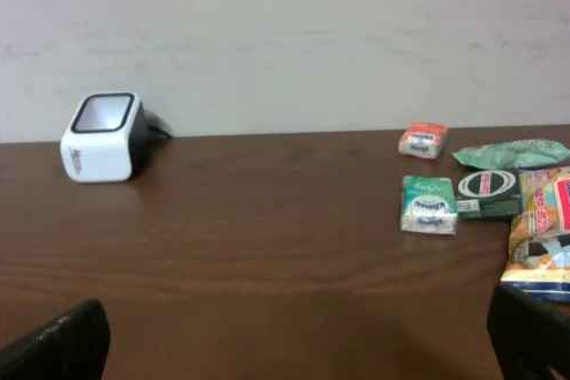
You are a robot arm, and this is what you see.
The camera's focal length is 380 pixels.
estimated width of the snack bag at (424,138) = 5.5 cm
estimated 3D distance, the snack bag at (424,138) to the white barcode scanner at (105,136) = 42.1 cm
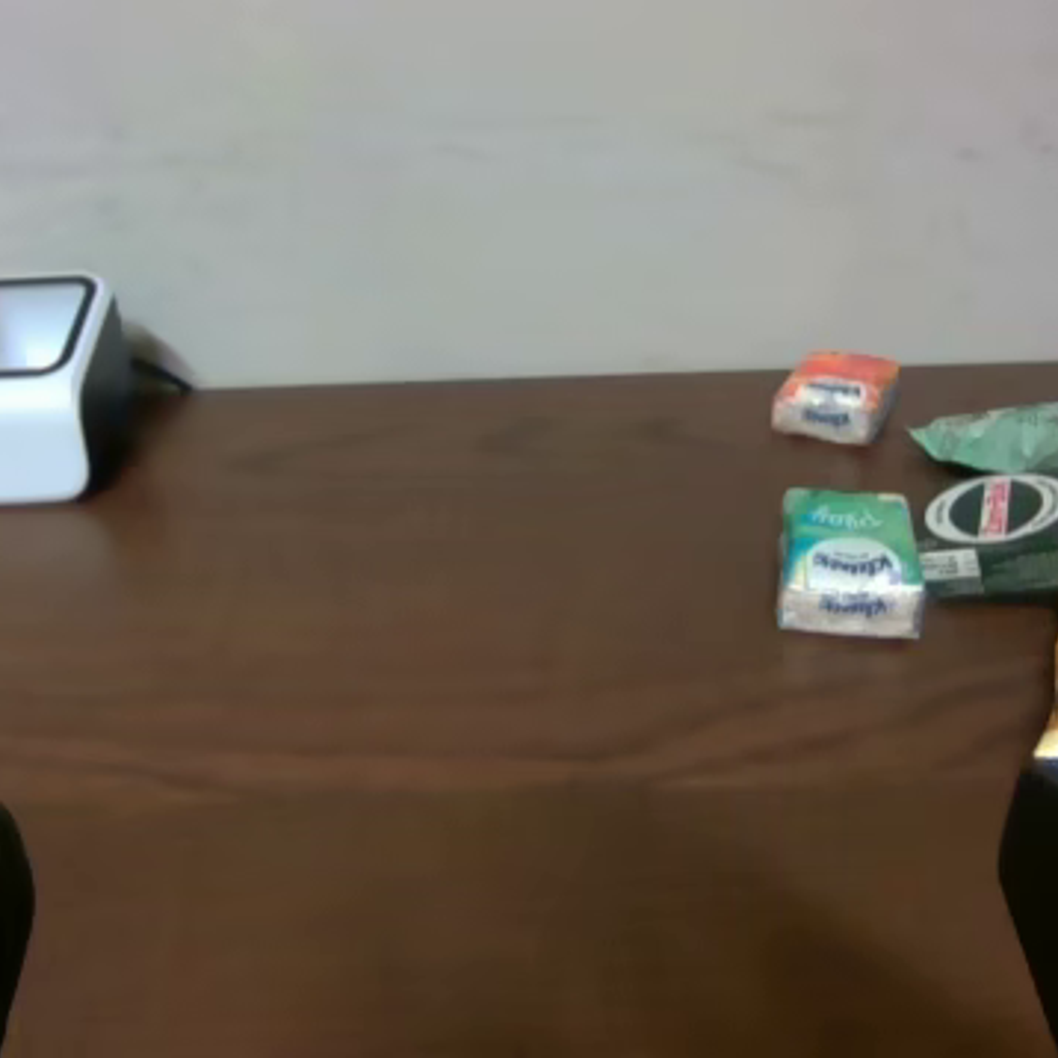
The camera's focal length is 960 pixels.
estimated 3D distance, the snack bag at (837,391) to the white barcode scanner at (22,388) = 42.1 cm
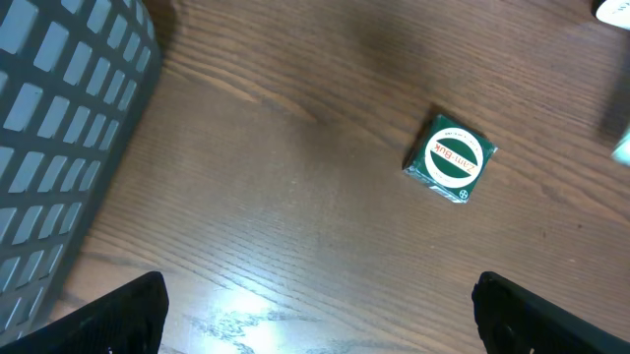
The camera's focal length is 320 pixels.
estimated 3D distance, the small dark green square pack at (447,163) to the grey plastic basket at (80,52) = 29.4 cm
